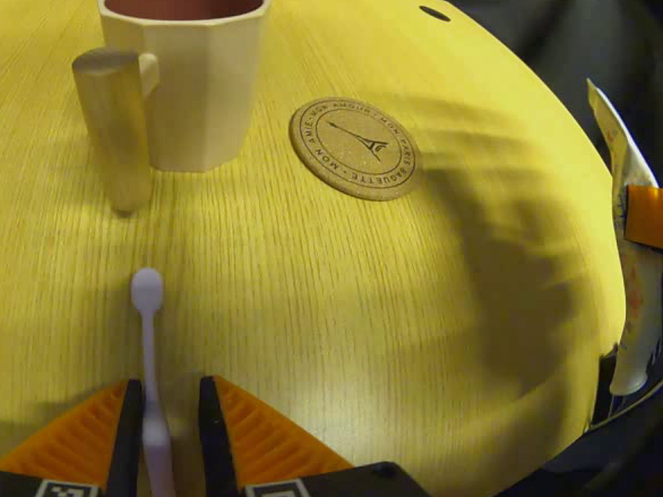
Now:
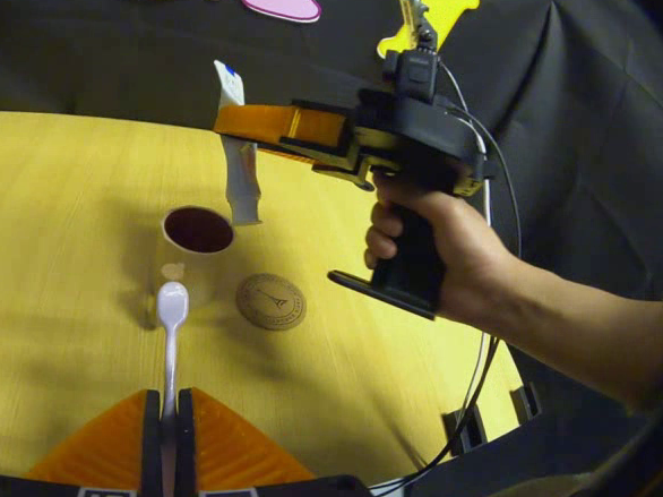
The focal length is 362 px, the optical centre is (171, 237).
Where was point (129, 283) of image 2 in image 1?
[93, 144]
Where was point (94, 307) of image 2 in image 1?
[29, 194]
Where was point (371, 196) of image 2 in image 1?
[449, 32]
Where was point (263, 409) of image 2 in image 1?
[363, 373]
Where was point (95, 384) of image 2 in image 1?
[25, 344]
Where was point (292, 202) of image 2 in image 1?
[351, 23]
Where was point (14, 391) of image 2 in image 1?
out of view
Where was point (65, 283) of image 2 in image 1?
out of view
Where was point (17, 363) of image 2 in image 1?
out of view
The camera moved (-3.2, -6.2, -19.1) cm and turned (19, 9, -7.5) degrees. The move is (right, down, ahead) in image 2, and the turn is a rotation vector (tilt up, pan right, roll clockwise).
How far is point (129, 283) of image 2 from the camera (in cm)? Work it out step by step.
In image 1: (93, 144)
Lens distortion: too large to triangulate
Depth: about 41.4 cm
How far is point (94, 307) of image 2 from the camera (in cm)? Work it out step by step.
In image 1: (29, 194)
Lens distortion: too large to triangulate
Depth: about 38.0 cm
